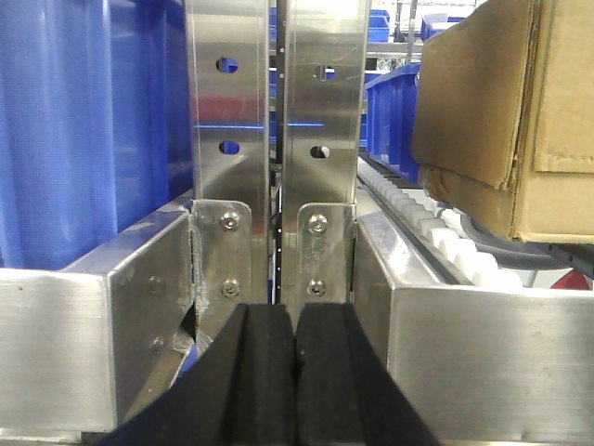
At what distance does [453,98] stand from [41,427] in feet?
1.379

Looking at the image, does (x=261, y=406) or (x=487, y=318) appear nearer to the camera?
(x=261, y=406)

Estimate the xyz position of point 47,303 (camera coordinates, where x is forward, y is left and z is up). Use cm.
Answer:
(17.4, 9.0, -3.8)

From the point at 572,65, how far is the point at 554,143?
0.049 meters

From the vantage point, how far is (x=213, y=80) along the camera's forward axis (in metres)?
0.262

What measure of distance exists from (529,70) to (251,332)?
0.947 feet

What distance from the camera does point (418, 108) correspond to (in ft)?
1.948

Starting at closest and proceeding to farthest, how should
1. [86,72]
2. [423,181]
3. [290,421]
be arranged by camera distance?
[290,421], [86,72], [423,181]

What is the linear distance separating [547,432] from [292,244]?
0.559 ft

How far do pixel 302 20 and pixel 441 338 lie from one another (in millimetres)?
186

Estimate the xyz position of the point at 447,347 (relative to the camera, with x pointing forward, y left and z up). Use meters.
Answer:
(0.175, -0.061, -0.055)

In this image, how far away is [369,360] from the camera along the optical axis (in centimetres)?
8.4

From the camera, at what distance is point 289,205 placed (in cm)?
29.5

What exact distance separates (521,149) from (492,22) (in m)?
0.117

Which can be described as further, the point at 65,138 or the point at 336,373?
the point at 65,138

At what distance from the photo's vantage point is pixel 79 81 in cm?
22.3

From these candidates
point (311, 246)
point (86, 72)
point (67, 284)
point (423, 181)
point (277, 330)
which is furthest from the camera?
point (423, 181)

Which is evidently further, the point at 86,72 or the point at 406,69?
the point at 406,69

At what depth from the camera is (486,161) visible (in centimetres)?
36.4

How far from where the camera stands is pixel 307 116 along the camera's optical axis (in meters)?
0.282

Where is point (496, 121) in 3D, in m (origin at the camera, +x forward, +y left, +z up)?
(0.347, -0.157, 0.061)

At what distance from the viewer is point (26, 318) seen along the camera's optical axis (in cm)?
17.6

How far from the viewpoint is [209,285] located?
1.014 ft
